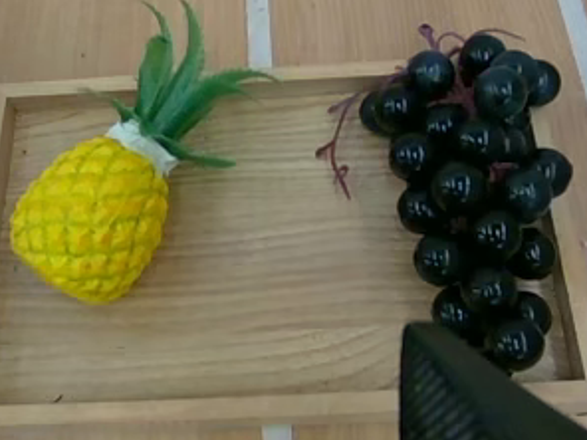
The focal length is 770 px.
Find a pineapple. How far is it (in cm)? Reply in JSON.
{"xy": [90, 219], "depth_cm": 29.2}
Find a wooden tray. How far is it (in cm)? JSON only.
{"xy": [278, 292], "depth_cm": 33.2}
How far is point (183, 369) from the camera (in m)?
0.32
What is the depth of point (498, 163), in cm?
30.7
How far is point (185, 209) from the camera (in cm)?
35.4
